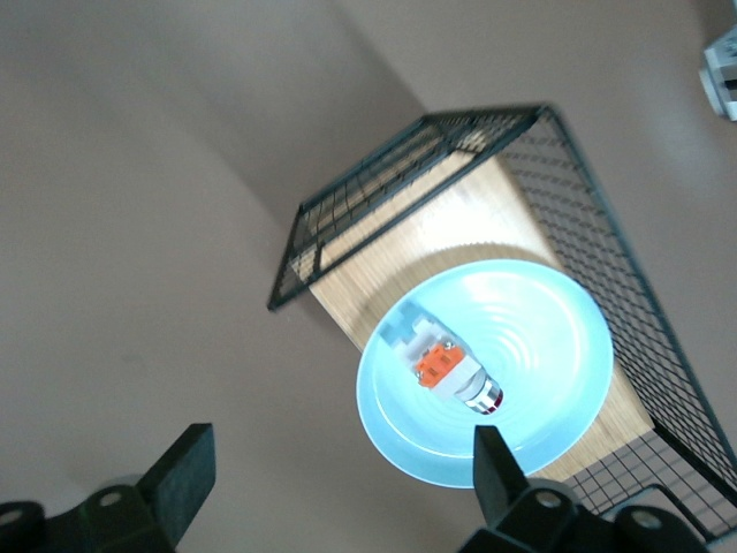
Question: Which horizontal and vertical shift centers the end effector on the pale blue plate at <533, 327>? Round it.
Answer: 13 cm right and 1 cm up to line up with the pale blue plate at <533, 327>.

Question: How far forward along the tool axis does the pale blue plate at <533, 327> sit relative to the gripper's fingertips? Round it.
Answer: Still 16 cm.

